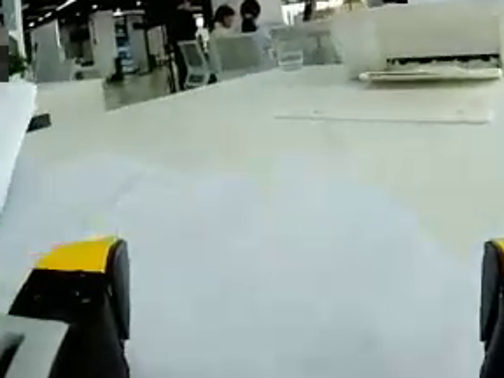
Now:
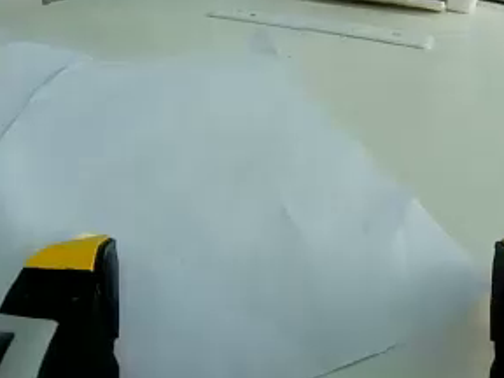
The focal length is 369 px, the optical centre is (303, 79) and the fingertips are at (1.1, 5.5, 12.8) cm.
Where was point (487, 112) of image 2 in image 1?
out of view
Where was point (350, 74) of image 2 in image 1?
[420, 162]
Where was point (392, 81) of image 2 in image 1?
[461, 163]
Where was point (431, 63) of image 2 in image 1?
[493, 134]
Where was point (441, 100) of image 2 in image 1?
out of view
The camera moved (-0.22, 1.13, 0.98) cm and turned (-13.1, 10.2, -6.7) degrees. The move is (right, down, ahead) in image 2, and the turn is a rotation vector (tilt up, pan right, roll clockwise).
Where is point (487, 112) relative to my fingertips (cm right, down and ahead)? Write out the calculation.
Match in image 1: out of view, so can't triangulate
Depth by eye ≈ 24.0 cm
Right of the camera ≈ 13.1 cm
Down from the camera ≈ 2.4 cm
Offset = (right, down, depth) - fingertips = (13.1, 2.4, 24.0) - (1.1, 5.5, 12.8) = (12.0, -3.1, 11.2) cm
Would the fingertips close on that exact spot? no
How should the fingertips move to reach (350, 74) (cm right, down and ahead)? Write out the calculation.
Match in image 1: (420, 162)
Lens distortion: small
With the camera's turn undone = (420, 162) rotated by (13.1, -10.2, 6.7) degrees = (344, 83)
Parallax in y = 83 - 74 = 9 px, too small to triangulate
Depth by eye ≈ 30.5 cm
Right of the camera = (x - centre x) * depth / focal length = (350 - 303) * 30.5 / 369 = 3.9 cm
Down from the camera = (y - centre y) * depth / focal length = (74 - 79) * 30.5 / 369 = -0.4 cm
Offset = (right, down, depth) - fingertips = (3.9, -0.4, 30.5) - (1.1, 5.5, 12.8) = (2.8, -5.9, 17.7) cm
Would the fingertips close on that exact spot? no
